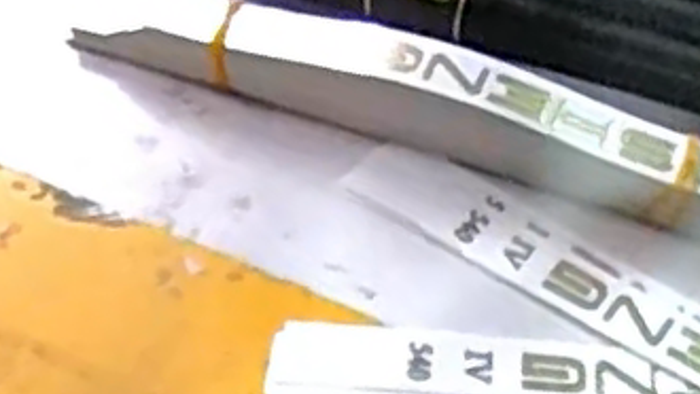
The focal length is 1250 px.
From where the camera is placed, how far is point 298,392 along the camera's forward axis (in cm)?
32.3

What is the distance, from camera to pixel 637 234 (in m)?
0.354

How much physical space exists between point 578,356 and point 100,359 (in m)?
0.124

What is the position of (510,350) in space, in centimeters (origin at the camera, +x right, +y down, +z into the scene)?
(4.3, 4.1, 33.2)

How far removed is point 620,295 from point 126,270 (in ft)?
0.445

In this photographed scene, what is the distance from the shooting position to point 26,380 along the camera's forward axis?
0.326 meters

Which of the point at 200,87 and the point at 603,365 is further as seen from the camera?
the point at 200,87

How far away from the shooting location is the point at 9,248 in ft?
1.170

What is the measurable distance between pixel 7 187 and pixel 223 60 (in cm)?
7.2

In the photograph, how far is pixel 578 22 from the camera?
15.49 inches

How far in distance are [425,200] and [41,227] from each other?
0.351 feet

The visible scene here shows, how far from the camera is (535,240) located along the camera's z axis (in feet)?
1.165

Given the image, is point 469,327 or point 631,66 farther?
point 631,66

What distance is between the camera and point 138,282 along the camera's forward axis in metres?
0.347

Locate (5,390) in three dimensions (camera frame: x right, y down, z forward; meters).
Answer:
(-0.085, 0.049, 0.324)

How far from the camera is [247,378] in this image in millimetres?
325

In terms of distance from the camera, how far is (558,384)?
0.325 metres

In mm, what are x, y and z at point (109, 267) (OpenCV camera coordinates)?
(-65, 20, 351)

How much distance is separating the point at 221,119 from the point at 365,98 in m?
0.046

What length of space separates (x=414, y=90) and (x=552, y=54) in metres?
0.052
